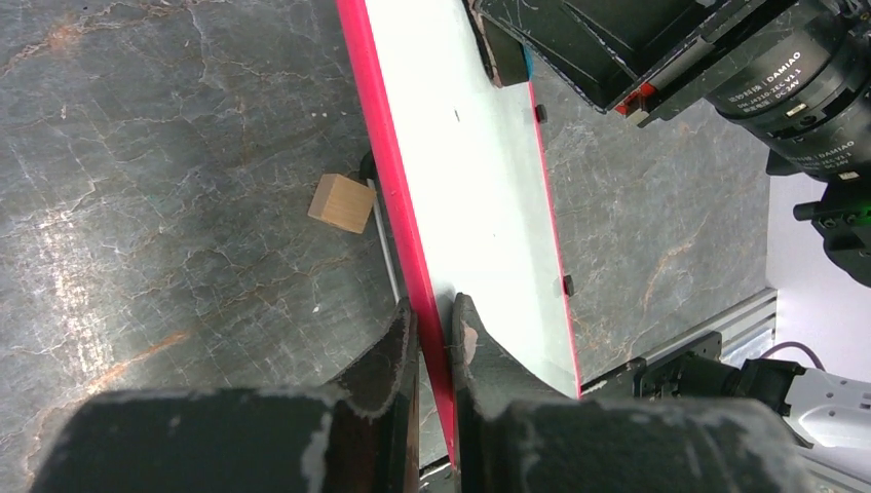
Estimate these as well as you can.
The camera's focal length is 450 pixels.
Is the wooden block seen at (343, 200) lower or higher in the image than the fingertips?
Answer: Higher.
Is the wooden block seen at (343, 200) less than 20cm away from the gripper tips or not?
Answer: Yes.
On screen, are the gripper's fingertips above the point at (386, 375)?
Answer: Yes.
